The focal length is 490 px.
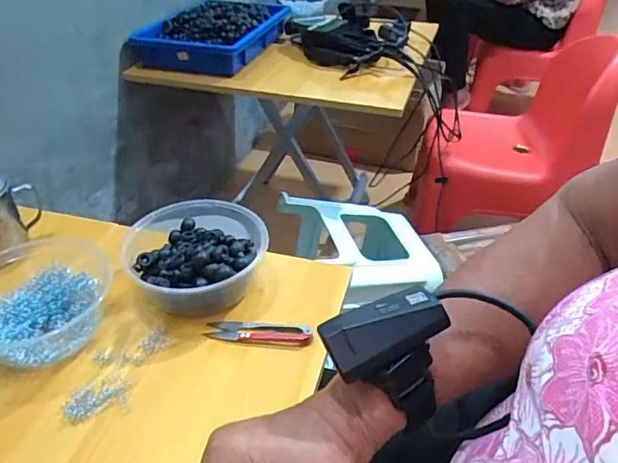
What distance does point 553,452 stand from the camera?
191 millimetres

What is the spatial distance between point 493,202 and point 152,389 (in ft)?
2.977

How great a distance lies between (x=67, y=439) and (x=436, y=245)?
75.9 centimetres

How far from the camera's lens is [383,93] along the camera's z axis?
105.2 centimetres

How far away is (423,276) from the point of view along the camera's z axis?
0.900 meters

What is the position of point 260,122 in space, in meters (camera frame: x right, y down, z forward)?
(-0.172, -0.388, 1.762)

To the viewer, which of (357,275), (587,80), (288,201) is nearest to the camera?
(357,275)

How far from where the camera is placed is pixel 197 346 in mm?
457

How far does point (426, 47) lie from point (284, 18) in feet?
1.147

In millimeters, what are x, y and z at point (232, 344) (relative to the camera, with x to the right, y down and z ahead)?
(-71, 105, 458)

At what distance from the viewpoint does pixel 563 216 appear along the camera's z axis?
32.2cm

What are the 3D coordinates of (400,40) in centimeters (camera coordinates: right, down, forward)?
(20.4, -42.5, 109.7)

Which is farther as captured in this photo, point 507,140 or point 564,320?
point 507,140

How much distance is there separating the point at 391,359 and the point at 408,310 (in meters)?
0.030

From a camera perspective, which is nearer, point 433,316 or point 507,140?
point 433,316

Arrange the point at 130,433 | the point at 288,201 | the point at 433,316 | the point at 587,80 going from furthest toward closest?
the point at 587,80, the point at 288,201, the point at 130,433, the point at 433,316

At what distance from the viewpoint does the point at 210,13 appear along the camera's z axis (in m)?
1.070

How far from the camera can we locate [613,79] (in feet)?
3.307

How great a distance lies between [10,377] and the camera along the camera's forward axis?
0.434m

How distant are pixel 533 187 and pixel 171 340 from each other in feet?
3.035

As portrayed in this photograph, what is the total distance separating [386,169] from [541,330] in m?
1.411

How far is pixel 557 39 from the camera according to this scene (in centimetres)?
174.6

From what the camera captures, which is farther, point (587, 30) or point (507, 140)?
point (587, 30)
